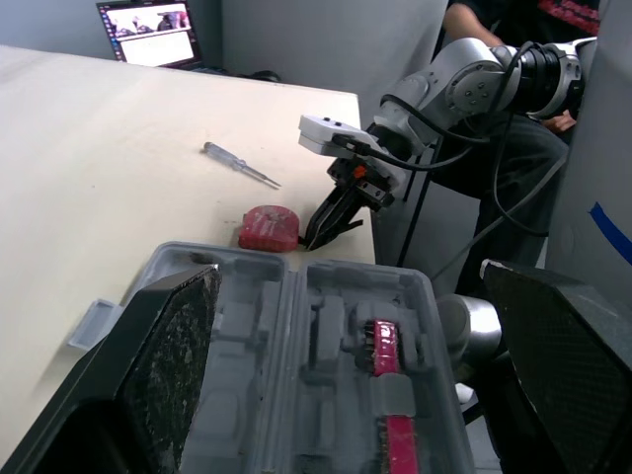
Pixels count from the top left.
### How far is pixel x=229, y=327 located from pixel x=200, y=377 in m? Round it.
Estimated: 0.22 m.

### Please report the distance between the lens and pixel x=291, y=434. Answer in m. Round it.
Its depth is about 0.23 m.

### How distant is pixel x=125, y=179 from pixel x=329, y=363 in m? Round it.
Roughly 0.32 m.

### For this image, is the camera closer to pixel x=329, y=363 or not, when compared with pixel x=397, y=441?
No

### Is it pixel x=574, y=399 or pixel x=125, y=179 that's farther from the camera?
It would be pixel x=125, y=179.

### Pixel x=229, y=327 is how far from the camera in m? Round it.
0.29 m or so.

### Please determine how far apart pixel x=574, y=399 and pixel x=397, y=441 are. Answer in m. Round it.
That's roughly 0.19 m.

